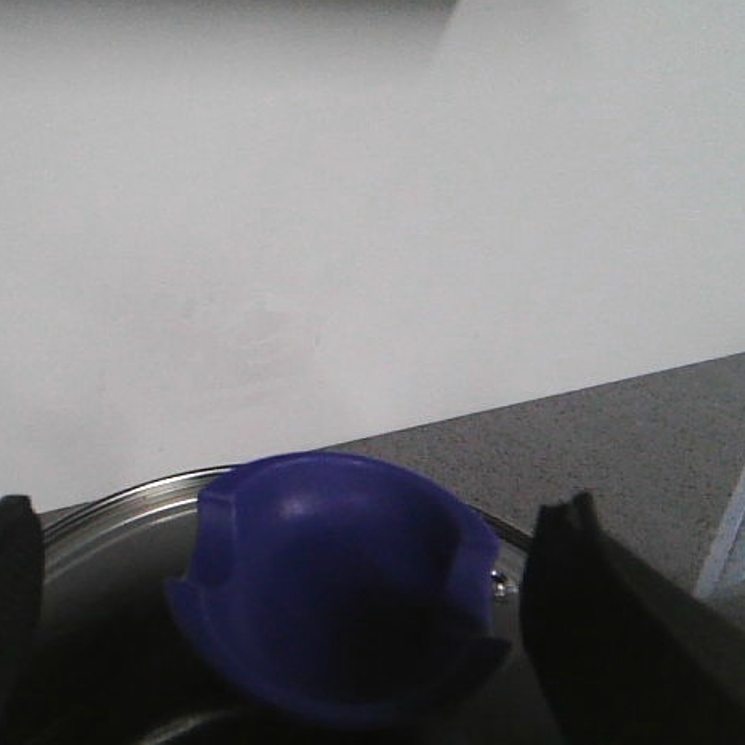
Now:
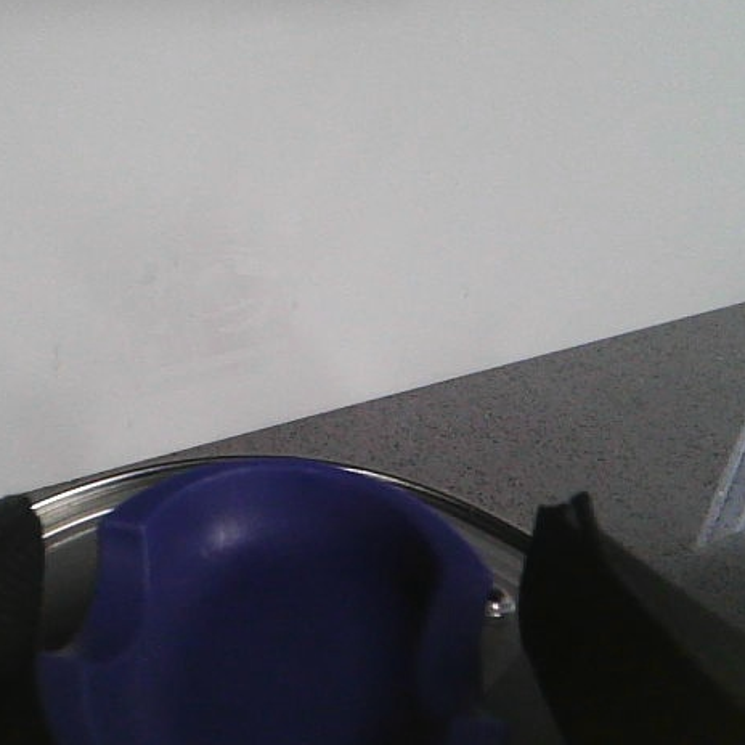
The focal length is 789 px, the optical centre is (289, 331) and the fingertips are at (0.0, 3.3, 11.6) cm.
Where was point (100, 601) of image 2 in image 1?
[202, 548]
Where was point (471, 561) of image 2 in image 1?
[484, 534]
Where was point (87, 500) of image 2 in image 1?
[143, 499]
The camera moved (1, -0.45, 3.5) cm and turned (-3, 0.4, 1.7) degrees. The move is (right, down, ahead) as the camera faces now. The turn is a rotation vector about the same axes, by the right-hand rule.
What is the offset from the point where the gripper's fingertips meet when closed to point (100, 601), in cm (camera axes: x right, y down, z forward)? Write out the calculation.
Same point in image 1: (202, 548)
Lens distortion: small
Without the rotation = (202, 548) rotated by (3, -0.4, -1.7) degrees = (203, 507)
Shift in x = 203 - 100 = 103 px
Pixels from centre = 203 - 289 = -86 px
Depth = (focal length * move right - pixels from centre * move ahead) / shift = (789 * 1 - (-86) * 3.5) / 103 = (789 - (-301)) / 103 = 1090 / 103 = 10.6 cm
Right of the camera = (x - centre x) * depth / focal length = (100 - 289) * 10.6 / 789 = -2.5 cm
Down from the camera = (y - centre y) * depth / focal length = (601 - 331) * 10.6 / 789 = 3.6 cm
From the fingertips = (right, down, depth) - fingertips = (-2.5, 3.6, 10.6) - (0.0, 3.3, 11.6) = (-2.5, 0.3, -1.0) cm
If I closed now, would that point be between the fingertips? maybe
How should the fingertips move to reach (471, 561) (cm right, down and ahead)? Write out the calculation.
Same point in image 1: (484, 534)
Lens distortion: small
Without the rotation = (484, 534) rotated by (3, -0.4, -1.7) degrees = (481, 485)
Shift in y = 485 - 561 = -76 px
Pixels from centre = 485 - 331 = 154 px
Depth = (focal length * move down - pixels from centre * move ahead) / shift = (789 * (-0.45) - 154 * 3.5) / (-76) = (-355.05 - 539) / (-76) = -894.05 / (-76) = 11.8 cm
Right of the camera = (x - centre x) * depth / focal length = (471 - 289) * 11.8 / 789 = 2.7 cm
Down from the camera = (y - centre y) * depth / focal length = (561 - 331) * 11.8 / 789 = 3.4 cm
From the fingertips = (right, down, depth) - fingertips = (2.7, 3.4, 11.8) - (0.0, 3.3, 11.6) = (2.7, 0.1, 0.2) cm
If I closed now, would that point be between the fingertips? maybe
